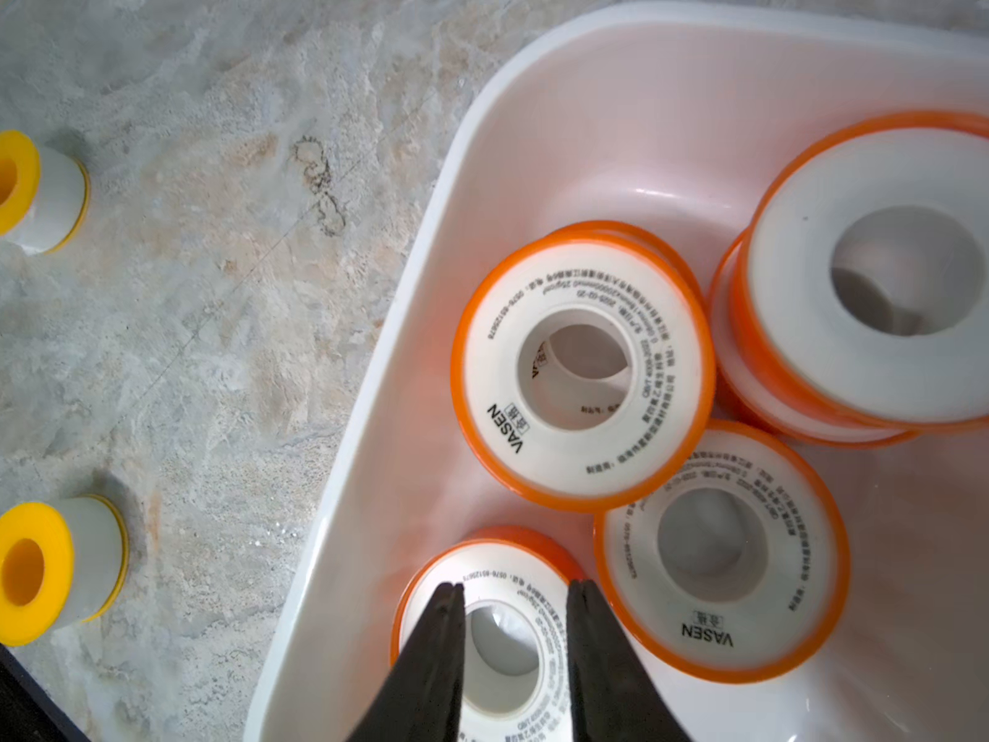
The orange-rimmed white-faced spool at (612, 441) is at a depth of 10.9 centimetres.
From the viewpoint of this photo, the small yellow plastic spool at (51, 567) is 18.7 centimetres away.
The true width of the orange-rimmed white-faced spool at (612, 441) is 7.0 centimetres.
In this image, the depth of the orange-rimmed sealing tape at (781, 379) is roughly 11.0 centimetres.
Seen from the camera, the white storage box lies at a depth of 13.1 centimetres.
